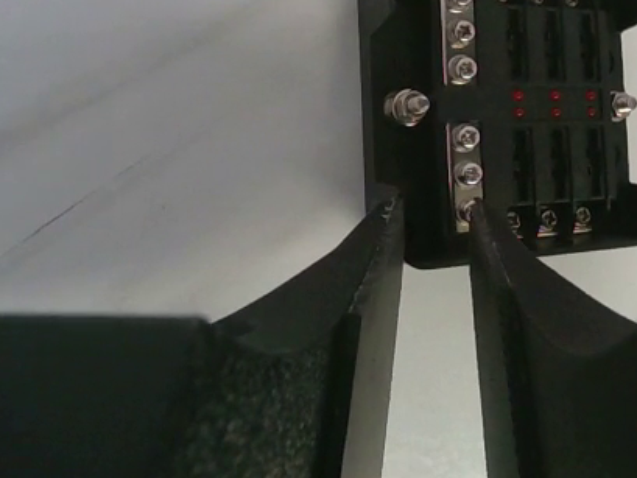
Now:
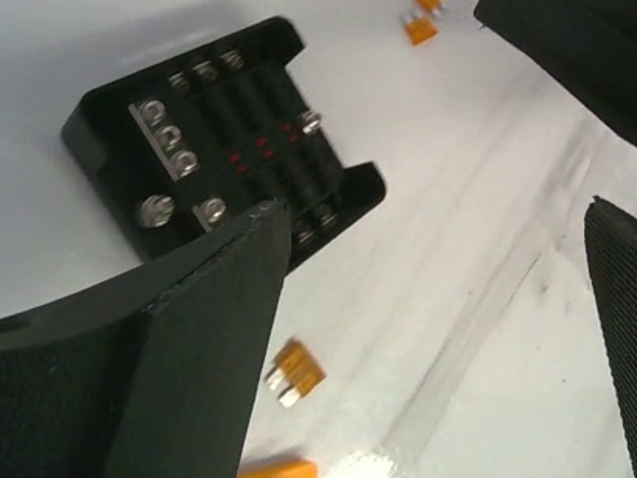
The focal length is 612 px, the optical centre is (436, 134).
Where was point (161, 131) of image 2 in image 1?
moved
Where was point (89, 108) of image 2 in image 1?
moved
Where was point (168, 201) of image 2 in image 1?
moved
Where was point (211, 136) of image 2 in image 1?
moved
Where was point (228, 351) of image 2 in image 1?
on the gripper
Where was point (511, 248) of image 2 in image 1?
out of view
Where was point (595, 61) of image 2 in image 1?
moved
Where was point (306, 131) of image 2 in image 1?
moved
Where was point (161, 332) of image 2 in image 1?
on the gripper
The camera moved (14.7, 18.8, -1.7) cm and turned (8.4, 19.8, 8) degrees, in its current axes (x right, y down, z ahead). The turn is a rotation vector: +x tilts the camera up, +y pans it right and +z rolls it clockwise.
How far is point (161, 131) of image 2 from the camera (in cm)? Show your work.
Same point in image 1: it moved, so can't triangulate
Depth: about 20.6 cm
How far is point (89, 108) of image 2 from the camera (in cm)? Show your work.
Same point in image 1: it moved, so can't triangulate
Depth: about 18.8 cm
